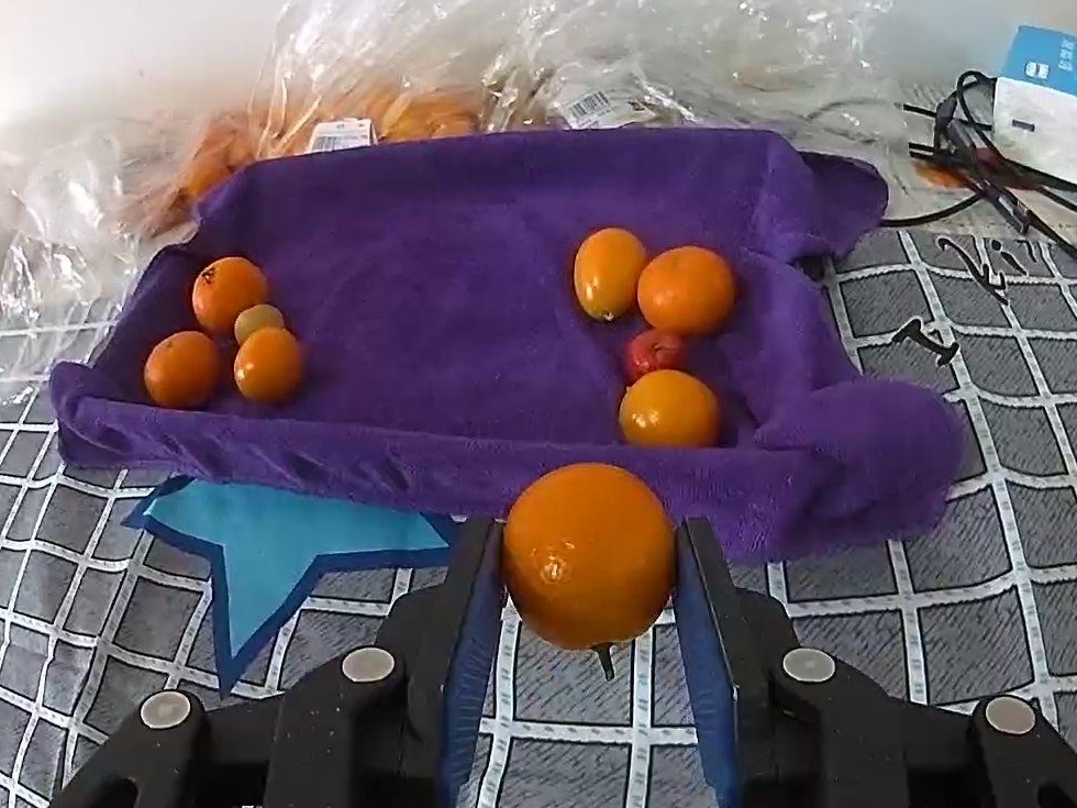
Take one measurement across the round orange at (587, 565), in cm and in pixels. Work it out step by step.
Real span ≈ 3.2 cm
Edges: (587, 463), (587, 648)
Apparent span = 648 - 463 = 185 px
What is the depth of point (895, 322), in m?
0.27
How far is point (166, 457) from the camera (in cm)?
26.5
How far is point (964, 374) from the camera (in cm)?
23.7
